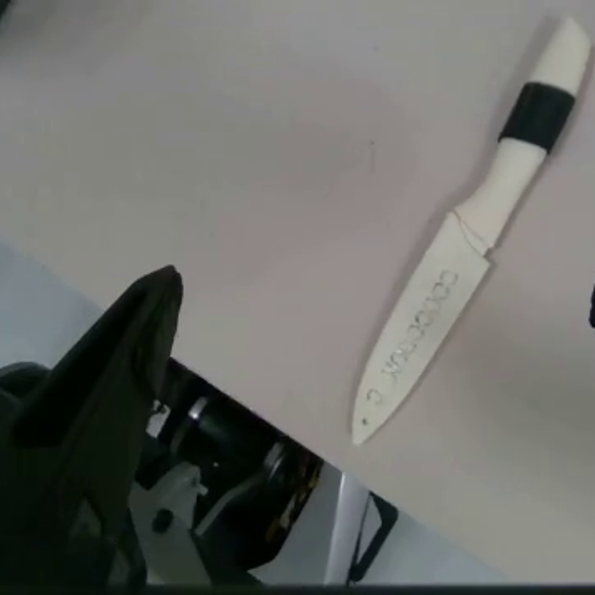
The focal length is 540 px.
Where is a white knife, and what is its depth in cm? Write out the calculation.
Position in the image: (448, 273)
Opposite edges: (353, 438), (587, 37)
Size in the image = sqrt((587 - 353)^2 + (438 - 37)^2) = 464 px
Physical size: about 18.9 cm
Distance = focal length * physical size / size in the image = 540 * 18.9 / 464 = 22.0 cm
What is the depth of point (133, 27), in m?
0.24
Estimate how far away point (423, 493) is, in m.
0.24
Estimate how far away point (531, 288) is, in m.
0.22
